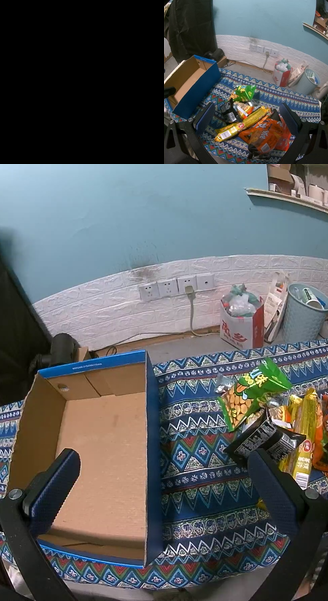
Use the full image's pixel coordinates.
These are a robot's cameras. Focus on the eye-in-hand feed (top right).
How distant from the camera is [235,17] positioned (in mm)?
641

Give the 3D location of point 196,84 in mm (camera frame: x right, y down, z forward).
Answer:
(-205, 12, 273)

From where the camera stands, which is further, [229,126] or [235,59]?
[235,59]

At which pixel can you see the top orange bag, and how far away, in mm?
(263, 133), 173 mm

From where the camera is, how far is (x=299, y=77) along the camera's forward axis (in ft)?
2.46

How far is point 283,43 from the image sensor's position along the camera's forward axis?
683 millimetres

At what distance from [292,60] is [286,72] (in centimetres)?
23.2

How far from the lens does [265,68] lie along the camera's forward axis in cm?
102.0

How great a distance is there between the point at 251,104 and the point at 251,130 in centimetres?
11.5

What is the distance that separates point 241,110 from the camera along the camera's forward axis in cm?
28.1

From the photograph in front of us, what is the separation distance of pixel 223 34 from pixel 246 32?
1.090 ft

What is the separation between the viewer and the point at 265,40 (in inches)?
29.46

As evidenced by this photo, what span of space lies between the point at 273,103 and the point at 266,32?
0.71 metres

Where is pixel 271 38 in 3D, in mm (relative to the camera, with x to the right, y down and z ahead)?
(274, -464, 699)

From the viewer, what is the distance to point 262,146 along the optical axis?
13.7 centimetres

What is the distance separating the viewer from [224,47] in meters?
1.02

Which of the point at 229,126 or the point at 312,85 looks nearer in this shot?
the point at 229,126

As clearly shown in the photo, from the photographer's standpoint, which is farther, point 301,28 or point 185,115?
point 301,28
